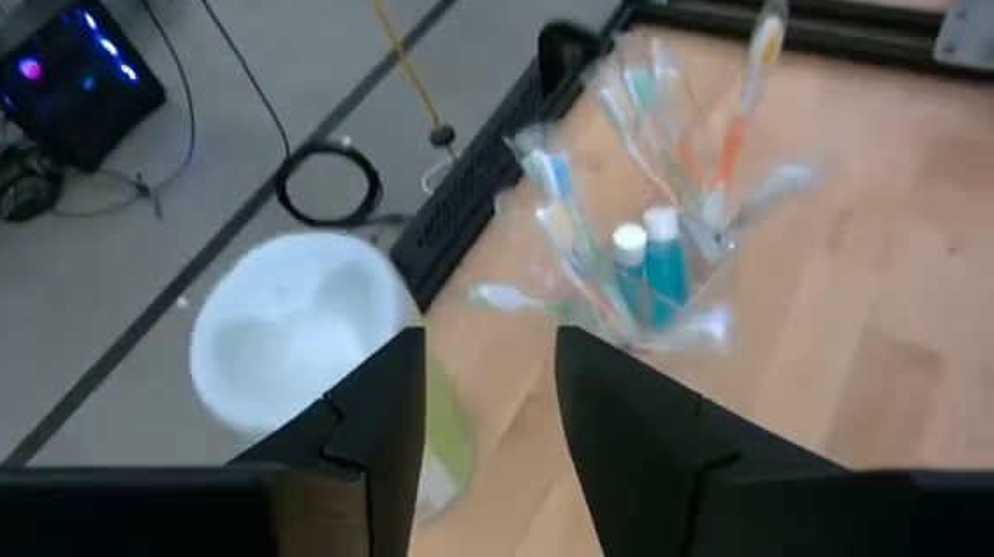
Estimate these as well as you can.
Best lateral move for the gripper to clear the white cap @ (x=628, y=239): left.
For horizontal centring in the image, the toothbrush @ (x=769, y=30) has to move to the left.
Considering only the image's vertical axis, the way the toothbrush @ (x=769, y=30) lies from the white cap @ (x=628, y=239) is up.
